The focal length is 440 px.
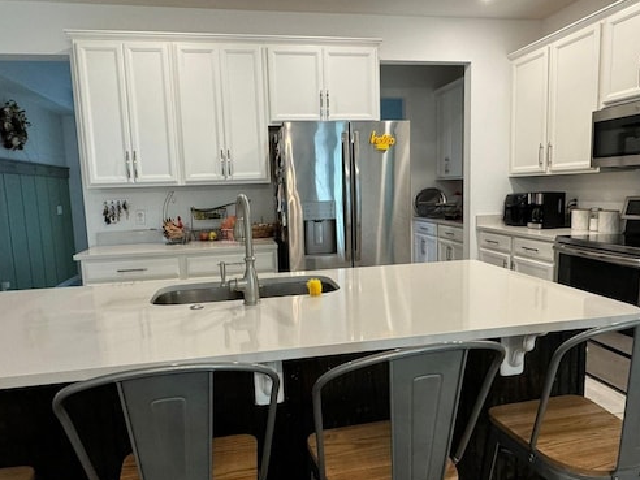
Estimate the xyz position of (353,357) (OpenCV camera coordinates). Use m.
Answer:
(0.11, 0.38, 1.42)

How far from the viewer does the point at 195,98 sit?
134 inches

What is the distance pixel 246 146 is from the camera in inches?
138

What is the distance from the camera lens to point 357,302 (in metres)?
1.53

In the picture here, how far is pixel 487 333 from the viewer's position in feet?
3.97

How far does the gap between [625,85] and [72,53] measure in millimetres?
3831

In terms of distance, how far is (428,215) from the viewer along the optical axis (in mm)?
5373

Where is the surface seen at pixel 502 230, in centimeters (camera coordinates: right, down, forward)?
(153, -7, 372)

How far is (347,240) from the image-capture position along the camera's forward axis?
334cm

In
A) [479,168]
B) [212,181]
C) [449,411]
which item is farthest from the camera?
[479,168]

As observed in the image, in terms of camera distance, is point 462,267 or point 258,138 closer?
point 462,267

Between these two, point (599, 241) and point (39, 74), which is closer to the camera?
point (599, 241)

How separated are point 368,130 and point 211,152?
1223mm

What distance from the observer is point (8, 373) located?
3.30 ft

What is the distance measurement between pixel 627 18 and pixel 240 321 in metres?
3.16

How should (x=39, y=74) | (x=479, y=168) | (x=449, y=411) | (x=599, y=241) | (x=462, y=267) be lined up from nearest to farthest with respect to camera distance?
(x=449, y=411) < (x=462, y=267) < (x=599, y=241) < (x=479, y=168) < (x=39, y=74)

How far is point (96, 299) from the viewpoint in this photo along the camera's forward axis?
1701 mm

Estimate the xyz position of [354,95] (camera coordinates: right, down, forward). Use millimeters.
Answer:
(277, -1163, 3604)

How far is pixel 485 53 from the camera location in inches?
159

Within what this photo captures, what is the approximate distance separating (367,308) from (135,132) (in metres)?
2.66

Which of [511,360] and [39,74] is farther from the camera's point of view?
[39,74]

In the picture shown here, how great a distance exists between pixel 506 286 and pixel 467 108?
2.89 meters

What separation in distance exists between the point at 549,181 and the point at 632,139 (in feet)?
4.14
